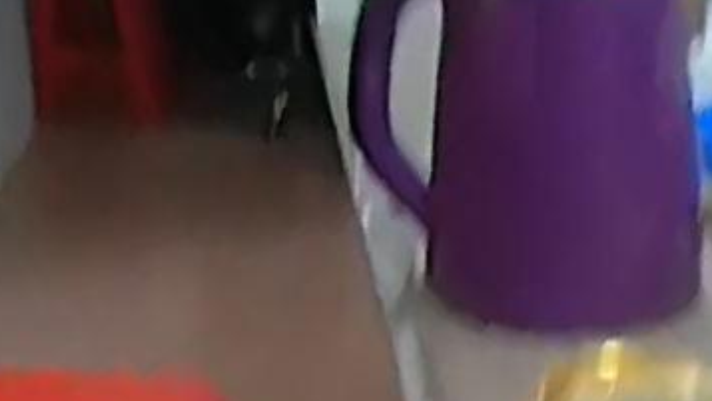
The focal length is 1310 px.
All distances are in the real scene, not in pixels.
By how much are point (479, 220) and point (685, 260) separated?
12.5 cm

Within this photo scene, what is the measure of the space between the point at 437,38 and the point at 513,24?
0.07 m

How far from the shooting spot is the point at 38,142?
2.47 m

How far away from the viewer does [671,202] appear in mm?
771

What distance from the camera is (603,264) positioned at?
2.516ft

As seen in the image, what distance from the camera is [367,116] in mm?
815

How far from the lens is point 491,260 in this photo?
76.7 cm

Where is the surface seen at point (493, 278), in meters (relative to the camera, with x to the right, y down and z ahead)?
(0.080, 0.045, 0.763)

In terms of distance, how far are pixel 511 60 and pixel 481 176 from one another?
7.0 centimetres

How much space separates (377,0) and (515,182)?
136 mm

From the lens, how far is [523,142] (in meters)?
0.76

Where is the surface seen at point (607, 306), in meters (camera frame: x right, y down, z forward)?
(0.147, 0.062, 0.767)

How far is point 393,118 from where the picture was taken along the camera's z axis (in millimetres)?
813

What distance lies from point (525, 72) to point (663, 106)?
0.08 m

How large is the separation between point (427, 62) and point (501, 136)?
7.9 centimetres

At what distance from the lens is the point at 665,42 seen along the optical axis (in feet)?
2.45

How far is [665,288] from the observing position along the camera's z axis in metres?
0.78

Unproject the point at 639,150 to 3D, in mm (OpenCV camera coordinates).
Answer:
(163, -29, 759)
